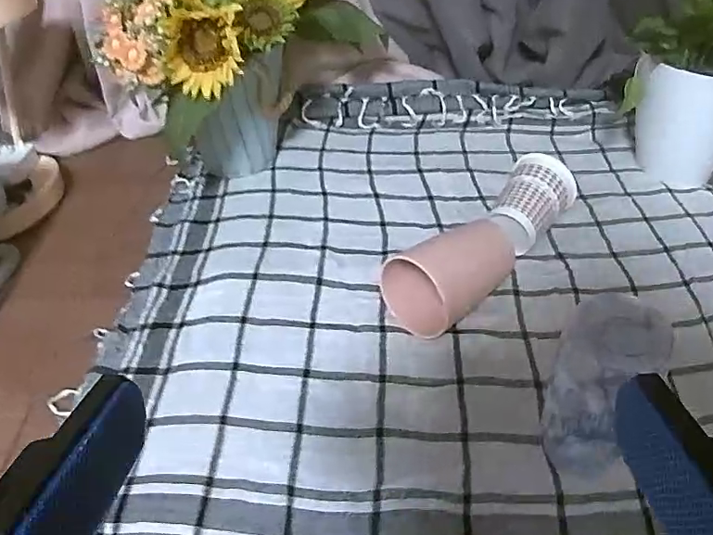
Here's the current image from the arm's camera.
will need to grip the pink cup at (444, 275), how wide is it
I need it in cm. about 6.5 centimeters
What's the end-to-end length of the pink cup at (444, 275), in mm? about 120 millimeters
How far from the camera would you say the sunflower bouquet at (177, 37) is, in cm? about 51.8 centimeters
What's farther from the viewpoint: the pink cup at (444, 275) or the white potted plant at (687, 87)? the white potted plant
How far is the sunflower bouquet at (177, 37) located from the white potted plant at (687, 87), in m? about 0.546 meters
